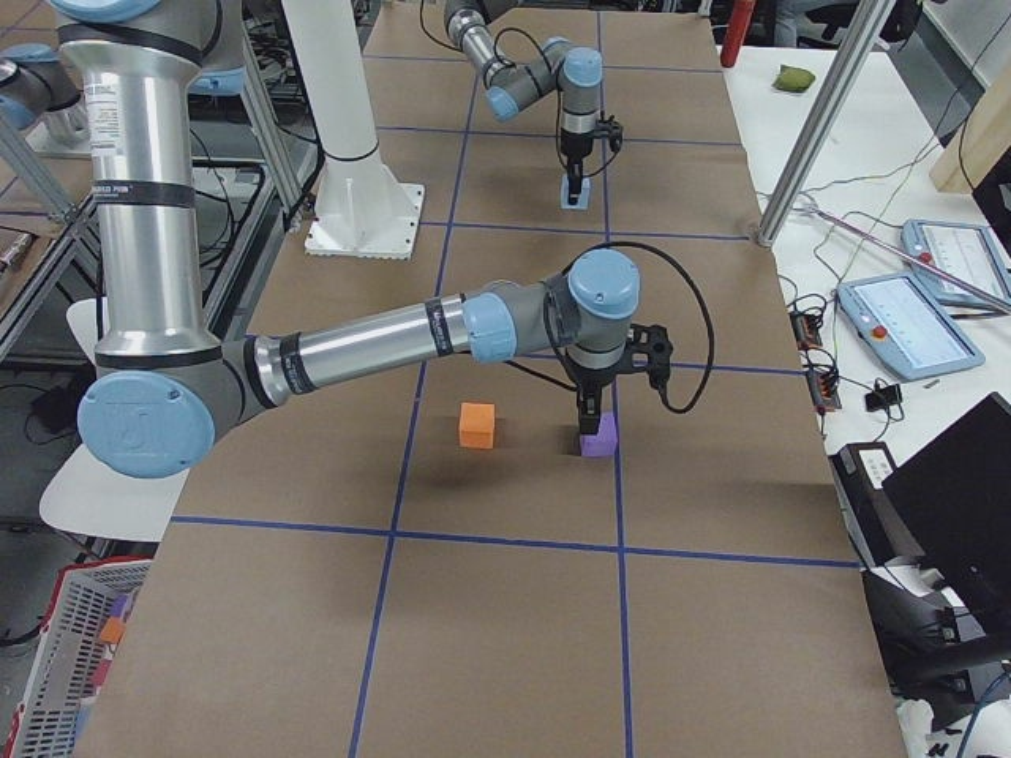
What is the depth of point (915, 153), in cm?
178.0
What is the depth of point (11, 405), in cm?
200.3
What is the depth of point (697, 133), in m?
1.704
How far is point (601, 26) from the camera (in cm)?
207.4
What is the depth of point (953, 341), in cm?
136.5
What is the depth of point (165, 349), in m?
0.567
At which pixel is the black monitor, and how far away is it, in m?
(953, 496), 0.869 m
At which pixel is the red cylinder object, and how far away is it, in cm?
(740, 22), 199.3 cm
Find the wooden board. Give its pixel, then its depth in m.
(980, 142), 1.597 m
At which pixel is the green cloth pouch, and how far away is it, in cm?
(790, 78), 201.8 cm
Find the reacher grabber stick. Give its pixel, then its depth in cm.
(806, 202), 168.0 cm
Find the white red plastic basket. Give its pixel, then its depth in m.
(90, 605), 1.662 m
